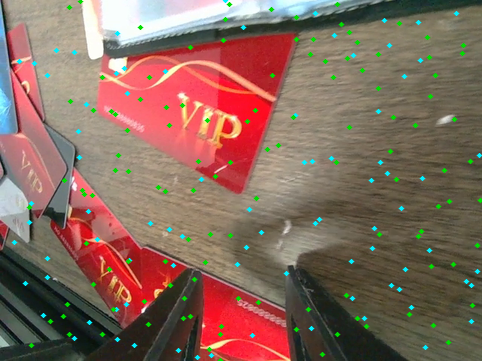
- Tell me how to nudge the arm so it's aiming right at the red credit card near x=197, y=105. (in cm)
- 1.7 cm to the left; 5.1 cm up
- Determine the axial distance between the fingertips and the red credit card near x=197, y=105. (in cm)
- 3.5 cm
